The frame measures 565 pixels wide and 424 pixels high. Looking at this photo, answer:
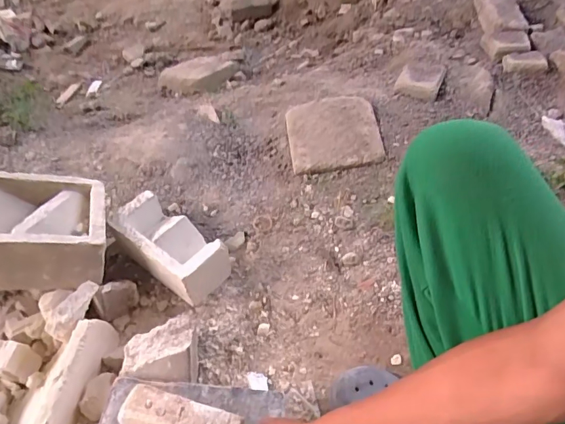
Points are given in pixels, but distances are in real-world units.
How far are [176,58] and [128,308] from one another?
44.24 inches

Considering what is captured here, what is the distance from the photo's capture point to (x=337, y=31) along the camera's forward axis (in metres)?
1.573

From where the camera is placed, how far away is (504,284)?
1.172ft

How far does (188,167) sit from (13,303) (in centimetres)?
41.2

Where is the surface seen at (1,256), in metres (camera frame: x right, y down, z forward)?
(-0.409, 0.068, 0.671)

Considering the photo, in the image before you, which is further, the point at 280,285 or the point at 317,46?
the point at 317,46

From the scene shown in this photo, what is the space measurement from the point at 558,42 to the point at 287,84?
0.748 m

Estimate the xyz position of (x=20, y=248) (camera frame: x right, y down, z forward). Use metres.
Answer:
(-0.383, 0.057, 0.672)

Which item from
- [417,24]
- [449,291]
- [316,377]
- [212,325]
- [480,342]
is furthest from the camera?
[417,24]

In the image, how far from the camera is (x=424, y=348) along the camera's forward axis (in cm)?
44.9

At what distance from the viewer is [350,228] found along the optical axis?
85.8 centimetres

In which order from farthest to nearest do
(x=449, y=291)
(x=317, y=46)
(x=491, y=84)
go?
(x=317, y=46), (x=491, y=84), (x=449, y=291)

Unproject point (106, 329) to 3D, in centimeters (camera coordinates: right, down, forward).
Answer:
(-28.2, 19.3, 71.6)

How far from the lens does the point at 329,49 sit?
5.144 ft

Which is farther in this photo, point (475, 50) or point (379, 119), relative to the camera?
point (475, 50)

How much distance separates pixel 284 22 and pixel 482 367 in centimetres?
163.1

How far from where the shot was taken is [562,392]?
0.950 feet

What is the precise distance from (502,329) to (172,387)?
464 mm

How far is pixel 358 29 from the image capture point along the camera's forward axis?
55.98 inches

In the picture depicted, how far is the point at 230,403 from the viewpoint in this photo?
60.1cm

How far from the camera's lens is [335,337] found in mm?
721

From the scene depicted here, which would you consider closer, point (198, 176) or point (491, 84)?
point (198, 176)

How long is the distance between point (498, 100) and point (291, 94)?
51.4 cm
